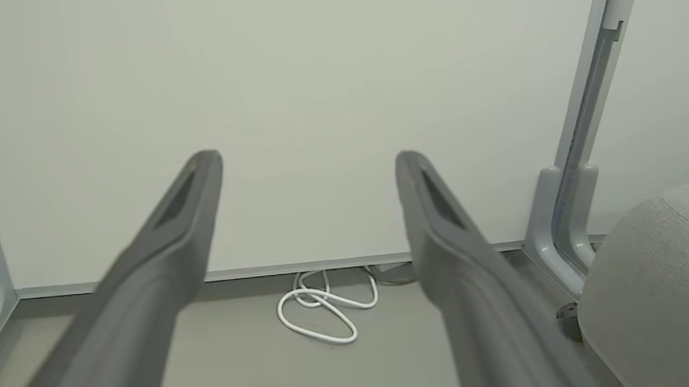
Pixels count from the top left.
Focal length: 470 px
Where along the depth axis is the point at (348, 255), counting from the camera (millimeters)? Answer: 866 millimeters
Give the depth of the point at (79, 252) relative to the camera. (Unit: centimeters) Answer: 74.6 centimeters
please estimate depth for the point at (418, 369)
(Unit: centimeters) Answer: 76.9 centimeters
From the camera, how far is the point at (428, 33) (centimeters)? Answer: 68.7 centimeters
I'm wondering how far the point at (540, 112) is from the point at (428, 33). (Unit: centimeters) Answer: 26.2 centimeters
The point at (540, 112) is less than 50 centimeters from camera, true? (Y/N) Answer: N
